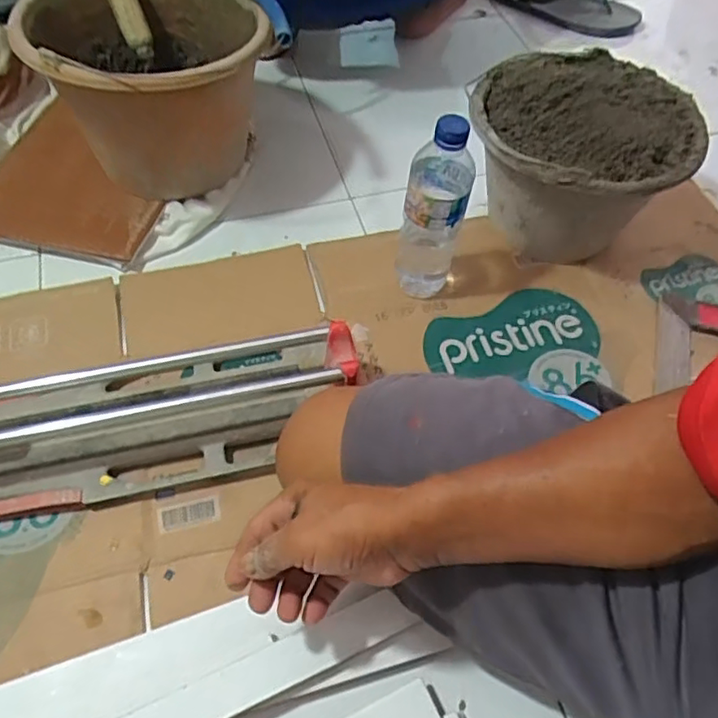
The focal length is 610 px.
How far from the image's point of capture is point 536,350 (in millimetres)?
698

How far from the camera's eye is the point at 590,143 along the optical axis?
635 mm

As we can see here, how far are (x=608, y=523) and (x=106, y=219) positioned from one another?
2.278 feet

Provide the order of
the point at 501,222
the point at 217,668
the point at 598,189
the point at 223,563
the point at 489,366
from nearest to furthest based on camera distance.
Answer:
the point at 217,668 → the point at 223,563 → the point at 598,189 → the point at 489,366 → the point at 501,222

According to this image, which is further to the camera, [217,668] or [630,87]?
[630,87]

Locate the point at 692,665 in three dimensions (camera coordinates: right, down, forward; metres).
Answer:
(0.192, 0.176, 0.355)

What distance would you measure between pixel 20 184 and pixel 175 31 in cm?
31.5

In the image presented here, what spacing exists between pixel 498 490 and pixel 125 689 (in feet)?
1.10

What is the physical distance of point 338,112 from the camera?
960 mm

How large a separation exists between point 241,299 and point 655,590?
1.732 ft

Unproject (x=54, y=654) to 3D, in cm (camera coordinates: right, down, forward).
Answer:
(-25.1, 24.3, 51.0)

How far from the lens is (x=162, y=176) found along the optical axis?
773 millimetres

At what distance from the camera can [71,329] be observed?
27.67 inches

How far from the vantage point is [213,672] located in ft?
1.60

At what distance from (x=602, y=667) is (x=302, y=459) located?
249 millimetres

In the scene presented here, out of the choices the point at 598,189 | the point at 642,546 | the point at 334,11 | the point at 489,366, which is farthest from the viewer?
the point at 334,11

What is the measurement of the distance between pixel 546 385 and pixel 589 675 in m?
0.33

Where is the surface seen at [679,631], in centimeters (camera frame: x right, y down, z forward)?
(19.2, 16.3, 37.0)

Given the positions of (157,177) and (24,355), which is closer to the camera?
(24,355)

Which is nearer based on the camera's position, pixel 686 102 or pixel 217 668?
pixel 217 668

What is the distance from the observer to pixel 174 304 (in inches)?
29.20

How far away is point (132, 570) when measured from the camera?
551 mm

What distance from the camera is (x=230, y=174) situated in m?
0.82
